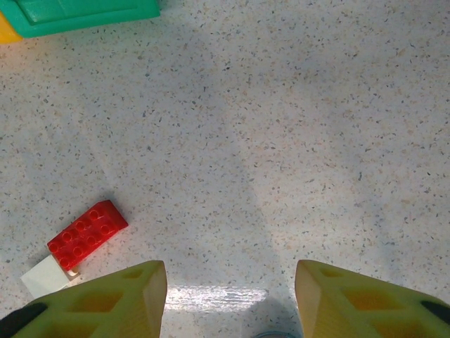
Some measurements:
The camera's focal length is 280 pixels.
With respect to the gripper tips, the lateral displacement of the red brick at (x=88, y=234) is 12.4 cm left.
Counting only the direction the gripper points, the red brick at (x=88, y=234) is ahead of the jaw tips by 12.4 cm.
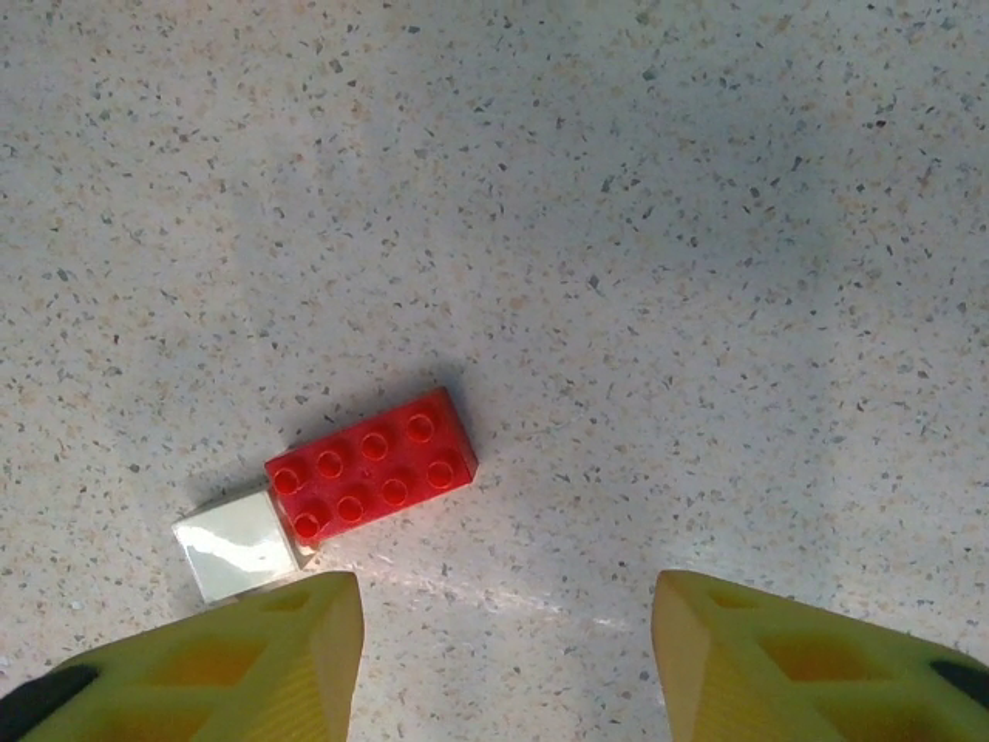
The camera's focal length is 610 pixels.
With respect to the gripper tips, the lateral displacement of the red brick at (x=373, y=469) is 4.2 cm left.
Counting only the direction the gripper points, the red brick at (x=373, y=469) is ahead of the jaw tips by 9.6 cm.
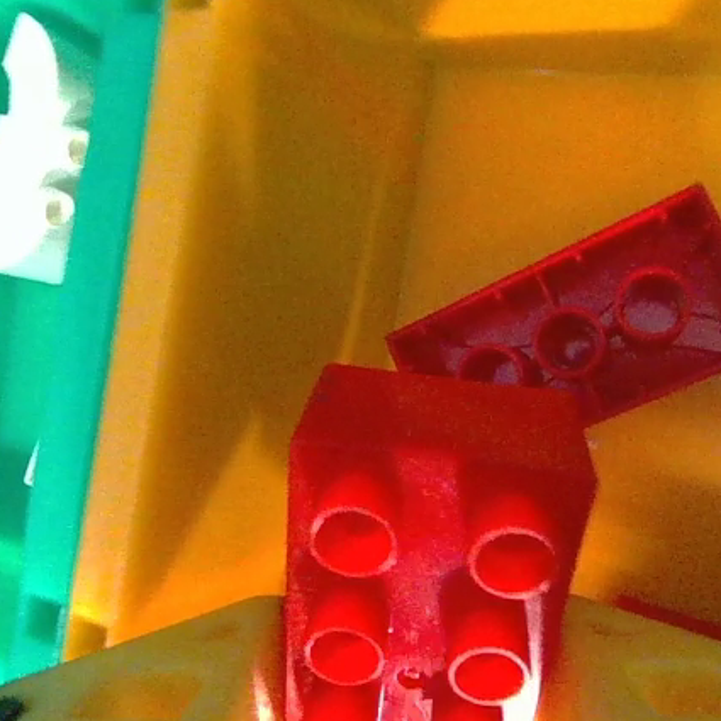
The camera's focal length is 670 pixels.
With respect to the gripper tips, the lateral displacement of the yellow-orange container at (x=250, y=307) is 2.5 cm left.
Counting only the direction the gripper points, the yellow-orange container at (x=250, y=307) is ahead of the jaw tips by 2.8 cm.
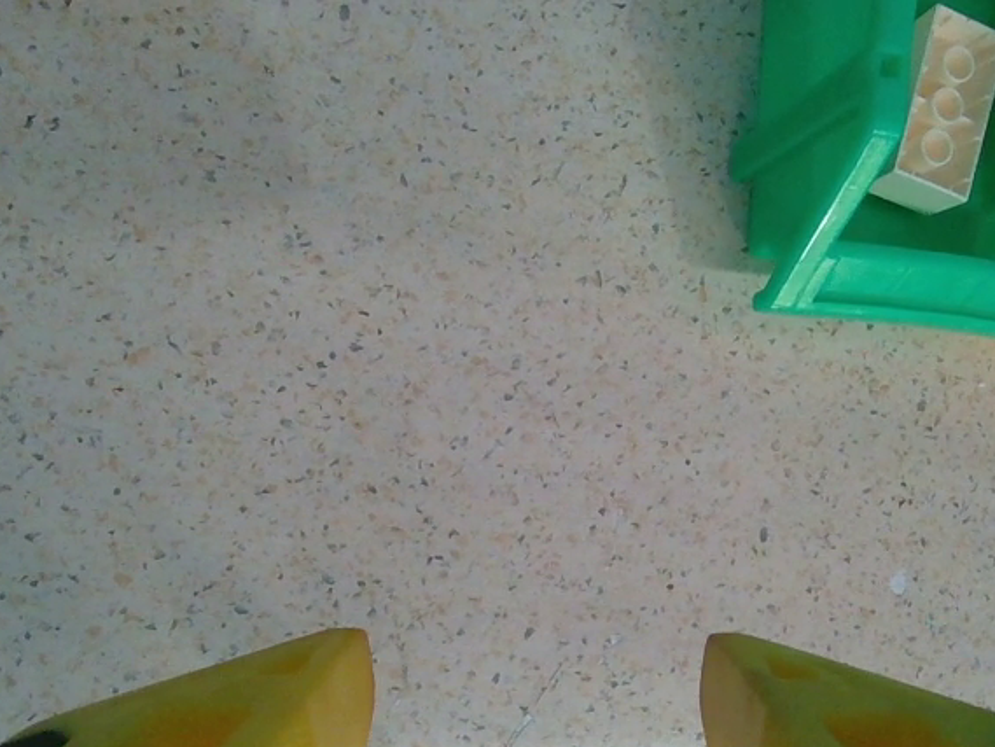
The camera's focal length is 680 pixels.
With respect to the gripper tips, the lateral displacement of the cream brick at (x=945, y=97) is 14.6 cm right.
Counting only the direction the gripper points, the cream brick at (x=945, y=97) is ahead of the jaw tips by 20.4 cm.
